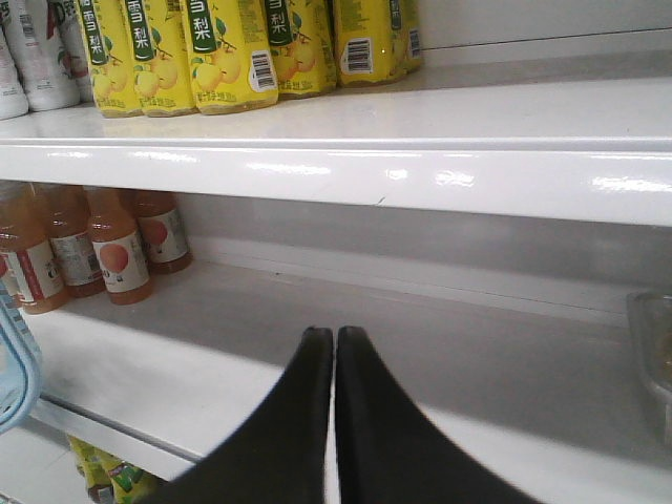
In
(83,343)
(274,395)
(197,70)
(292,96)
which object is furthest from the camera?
(83,343)

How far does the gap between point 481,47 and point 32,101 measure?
524 millimetres

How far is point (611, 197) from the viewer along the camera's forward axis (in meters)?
0.21

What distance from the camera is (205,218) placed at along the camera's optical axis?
0.85 m

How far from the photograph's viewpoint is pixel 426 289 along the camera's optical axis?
2.242 feet

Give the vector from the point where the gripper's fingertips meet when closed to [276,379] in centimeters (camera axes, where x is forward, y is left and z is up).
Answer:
(46.6, 6.8, -13.2)

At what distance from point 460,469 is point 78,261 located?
2.733 ft

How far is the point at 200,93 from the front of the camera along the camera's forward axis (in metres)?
0.40

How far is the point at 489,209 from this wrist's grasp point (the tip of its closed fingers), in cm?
13.6

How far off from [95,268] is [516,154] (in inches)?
29.34

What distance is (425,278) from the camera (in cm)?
68.0

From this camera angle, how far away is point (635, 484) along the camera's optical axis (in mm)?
407

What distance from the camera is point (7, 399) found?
49.1 cm

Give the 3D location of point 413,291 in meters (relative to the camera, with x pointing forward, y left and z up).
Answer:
(0.695, -0.103, -0.074)

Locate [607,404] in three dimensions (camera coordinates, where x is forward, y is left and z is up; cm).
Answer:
(49.1, -25.4, -15.9)

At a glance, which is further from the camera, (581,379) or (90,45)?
(581,379)

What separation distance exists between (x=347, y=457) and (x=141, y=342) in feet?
2.17

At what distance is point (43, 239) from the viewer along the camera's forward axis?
76.0cm

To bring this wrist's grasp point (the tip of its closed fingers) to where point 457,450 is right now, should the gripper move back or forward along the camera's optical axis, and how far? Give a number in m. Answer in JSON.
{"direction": "back", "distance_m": 0.049}

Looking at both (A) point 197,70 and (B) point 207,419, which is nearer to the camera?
(A) point 197,70

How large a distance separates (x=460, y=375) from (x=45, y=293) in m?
0.61

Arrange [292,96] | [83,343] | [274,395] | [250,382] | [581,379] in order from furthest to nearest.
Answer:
[83,343], [250,382], [581,379], [292,96], [274,395]

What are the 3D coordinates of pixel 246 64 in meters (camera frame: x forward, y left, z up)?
(0.388, 0.068, 0.128)

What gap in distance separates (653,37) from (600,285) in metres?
0.26

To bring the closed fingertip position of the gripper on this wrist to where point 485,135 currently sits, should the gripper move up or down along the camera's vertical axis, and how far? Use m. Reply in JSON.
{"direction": "up", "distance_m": 0.076}

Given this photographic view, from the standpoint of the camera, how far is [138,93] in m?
0.44
